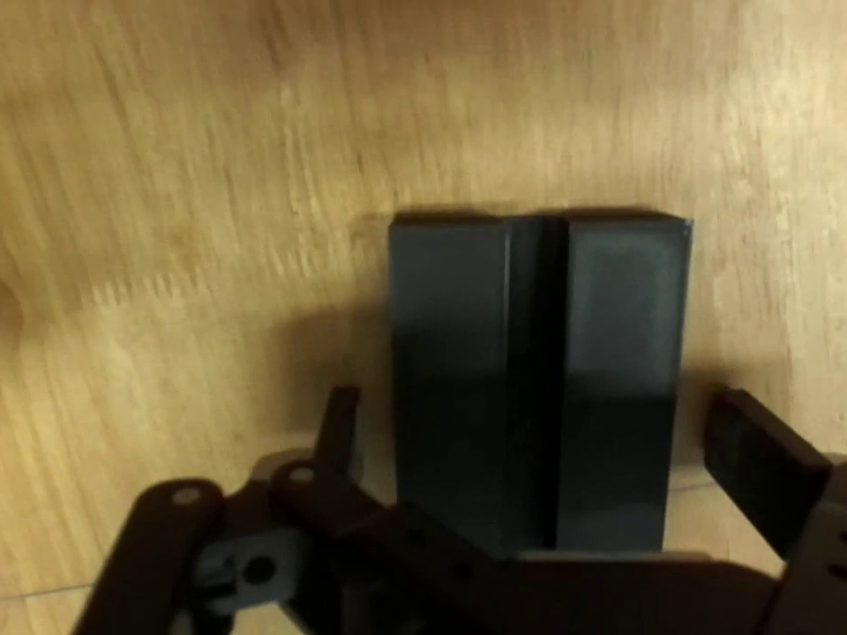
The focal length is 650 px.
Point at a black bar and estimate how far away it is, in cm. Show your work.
Location: (630, 250)
Edges: (565, 380), (677, 384)
Size in pixels = sqrt((677 - 565)**2 + (384 - 380)**2) = 112 px
Actual size ~ 2.4 cm
Distance = focal length * actual size / size in pixels = 650 * 2.4 / 112 = 13.9 cm
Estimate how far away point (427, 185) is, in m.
0.15
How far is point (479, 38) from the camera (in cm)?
13.8
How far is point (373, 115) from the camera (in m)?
0.14
